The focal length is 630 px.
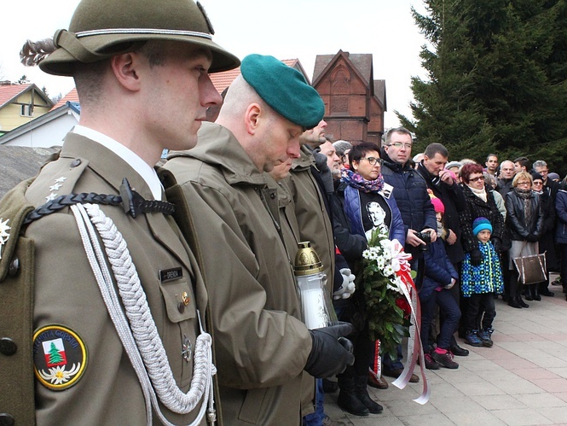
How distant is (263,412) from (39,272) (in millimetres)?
1250

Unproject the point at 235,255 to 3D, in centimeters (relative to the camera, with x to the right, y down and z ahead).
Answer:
(-15, 14, 201)

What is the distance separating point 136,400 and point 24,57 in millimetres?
987

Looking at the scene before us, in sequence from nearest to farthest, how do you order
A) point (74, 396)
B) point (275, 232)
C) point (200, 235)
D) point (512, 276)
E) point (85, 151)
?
point (74, 396), point (85, 151), point (200, 235), point (275, 232), point (512, 276)

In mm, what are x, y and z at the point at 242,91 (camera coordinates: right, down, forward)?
(-167, -495, 2566)

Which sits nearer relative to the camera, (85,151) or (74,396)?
(74,396)

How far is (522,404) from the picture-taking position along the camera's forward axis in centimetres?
545

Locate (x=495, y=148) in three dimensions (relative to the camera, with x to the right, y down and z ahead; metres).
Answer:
(7.95, -2.39, 23.32)

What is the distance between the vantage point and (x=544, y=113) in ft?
81.6

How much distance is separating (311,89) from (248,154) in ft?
1.34

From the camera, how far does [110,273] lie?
48.3 inches

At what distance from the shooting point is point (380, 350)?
4.99 metres

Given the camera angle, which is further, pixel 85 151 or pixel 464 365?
pixel 464 365

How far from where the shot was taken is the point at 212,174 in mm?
2259

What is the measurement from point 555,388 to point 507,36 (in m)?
20.3

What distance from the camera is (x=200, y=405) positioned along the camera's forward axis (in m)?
1.50

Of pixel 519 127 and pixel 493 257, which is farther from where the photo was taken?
pixel 519 127

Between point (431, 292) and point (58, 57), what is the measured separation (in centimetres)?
564

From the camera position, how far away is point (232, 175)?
2304mm

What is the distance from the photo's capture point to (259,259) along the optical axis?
2217 millimetres

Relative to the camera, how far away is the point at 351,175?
560cm

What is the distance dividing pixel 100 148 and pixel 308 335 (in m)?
0.99

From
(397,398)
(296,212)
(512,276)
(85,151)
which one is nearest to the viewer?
(85,151)
